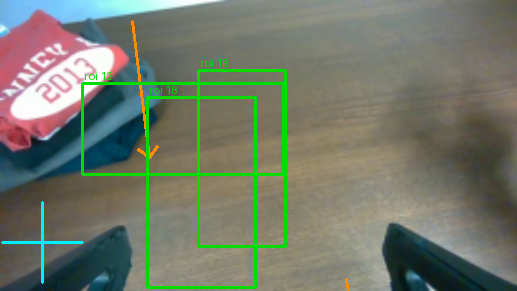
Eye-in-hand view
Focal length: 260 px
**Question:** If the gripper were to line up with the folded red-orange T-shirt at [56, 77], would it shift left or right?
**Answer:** Left

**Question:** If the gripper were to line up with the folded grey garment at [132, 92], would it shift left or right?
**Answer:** Left

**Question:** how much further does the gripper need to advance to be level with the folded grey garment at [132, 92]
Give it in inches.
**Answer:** ~13.4in

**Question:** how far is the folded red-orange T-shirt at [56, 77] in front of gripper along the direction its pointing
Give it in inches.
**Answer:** ~10.8in

